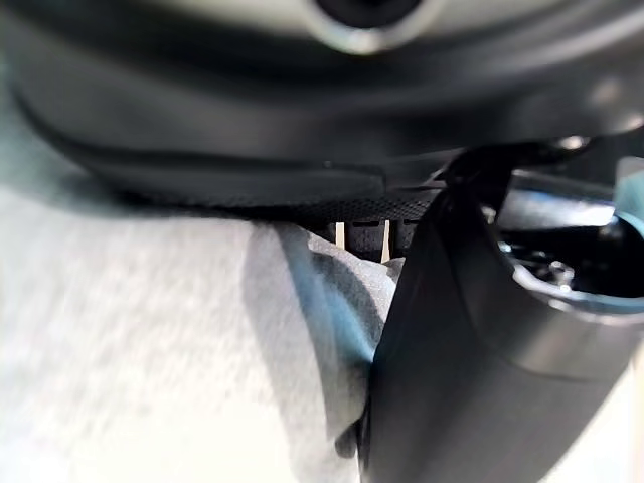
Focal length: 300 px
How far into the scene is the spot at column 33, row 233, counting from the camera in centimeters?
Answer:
6.4 cm.
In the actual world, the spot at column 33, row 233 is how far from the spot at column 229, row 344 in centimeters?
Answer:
4.9 cm.
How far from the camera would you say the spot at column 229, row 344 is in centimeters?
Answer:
8.2 cm.
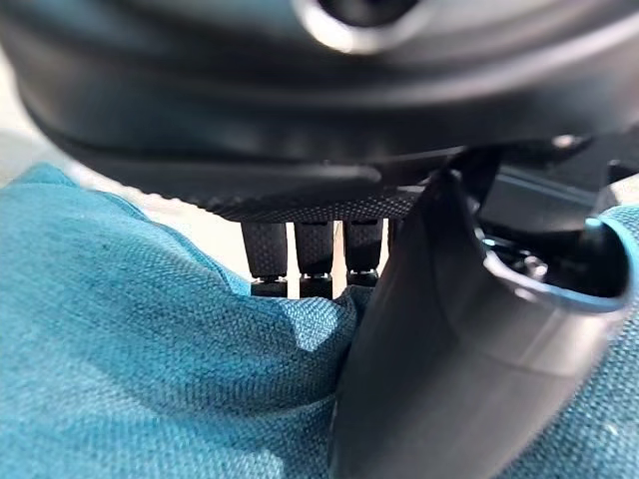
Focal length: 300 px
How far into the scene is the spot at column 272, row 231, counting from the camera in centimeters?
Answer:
11.9 cm.
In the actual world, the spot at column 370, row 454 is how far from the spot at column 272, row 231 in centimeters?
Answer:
8.0 cm.
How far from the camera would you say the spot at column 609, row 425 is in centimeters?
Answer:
6.7 cm.
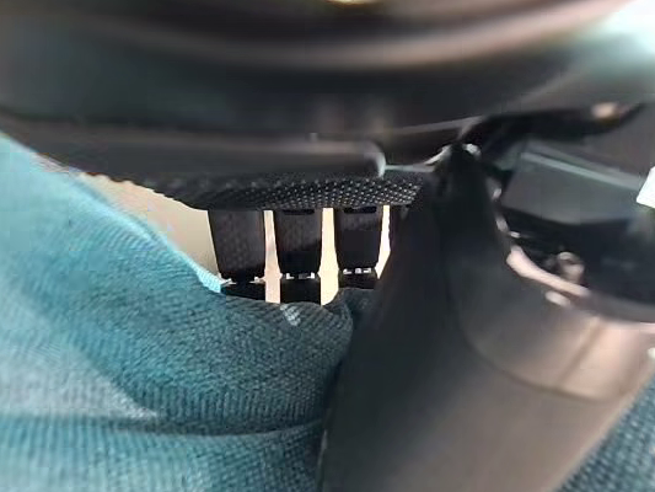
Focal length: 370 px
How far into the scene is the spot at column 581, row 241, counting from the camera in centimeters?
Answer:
6.1 cm.
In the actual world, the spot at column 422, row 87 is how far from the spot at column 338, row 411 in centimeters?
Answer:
6.9 cm.
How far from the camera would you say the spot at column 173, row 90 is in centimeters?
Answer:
5.2 cm.
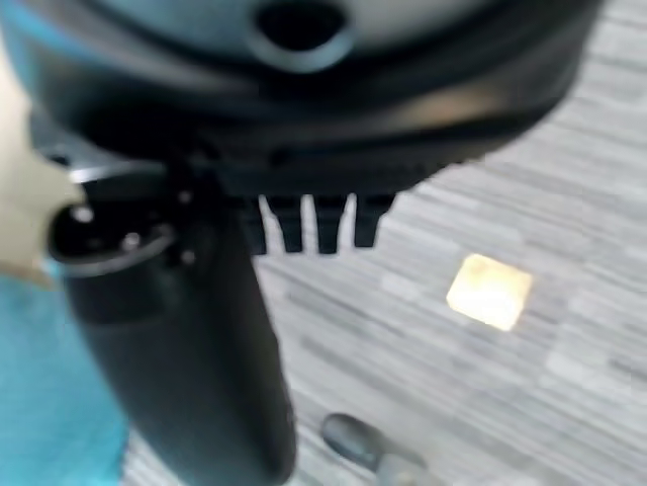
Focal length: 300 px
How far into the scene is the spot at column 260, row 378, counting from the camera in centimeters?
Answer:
8.3 cm.
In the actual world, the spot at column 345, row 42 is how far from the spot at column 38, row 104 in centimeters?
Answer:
5.1 cm.
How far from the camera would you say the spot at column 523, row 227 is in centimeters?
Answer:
57.8 cm.
